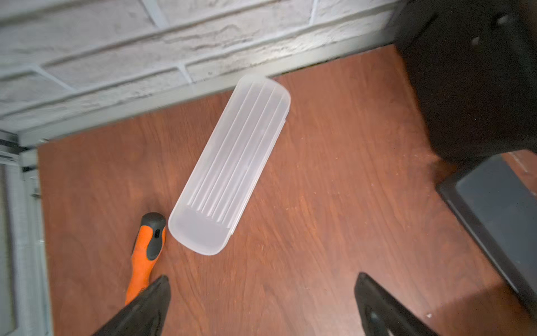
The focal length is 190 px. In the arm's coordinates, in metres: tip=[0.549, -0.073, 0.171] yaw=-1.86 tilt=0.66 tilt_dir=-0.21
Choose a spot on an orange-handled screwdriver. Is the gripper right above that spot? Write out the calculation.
Orange-handled screwdriver: pixel (147, 250)
Going straight down, the gripper lands at: (271, 238)
Error right in the picture ≈ -0.143 m
Error up in the picture ≈ -0.009 m
Picture right, in the arm's axes = (cos(yaw), sin(yaw)) = (cos(-1.86), sin(-1.86)) = (-0.285, -0.958)
Picture up, in the arm's axes = (-sin(yaw), cos(yaw)) = (0.958, -0.285)
Move = error right × picture right + error up × picture up = -0.143 × (-0.285, -0.958) + (-0.009) × (0.958, -0.285) = (0.032, 0.140) m
Target = tip + move = (0.549, -0.073) + (0.032, 0.140) = (0.581, 0.067) m
Distance to move = √(0.032² + 0.140²) = 0.144 m
Lined up (within 0.02 m)? 0.144 ≥ 0.02, so no
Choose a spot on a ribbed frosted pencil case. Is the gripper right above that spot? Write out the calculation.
Ribbed frosted pencil case: pixel (229, 165)
Going straight down, the gripper lands at: (271, 238)
Error right in the picture ≈ -0.056 m
Error up in the picture ≈ 0.089 m
Picture right, in the arm's axes = (cos(yaw), sin(yaw)) = (cos(-1.86), sin(-1.86)) = (-0.285, -0.958)
Picture up, in the arm's axes = (-sin(yaw), cos(yaw)) = (0.958, -0.285)
Move = error right × picture right + error up × picture up = -0.056 × (-0.285, -0.958) + 0.089 × (0.958, -0.285) = (0.101, 0.028) m
Target = tip + move = (0.549, -0.073) + (0.101, 0.028) = (0.650, -0.045) m
Distance to move = √(0.101² + 0.028²) = 0.105 m
Lined up (within 0.02 m)? 0.105 ≥ 0.02, so no
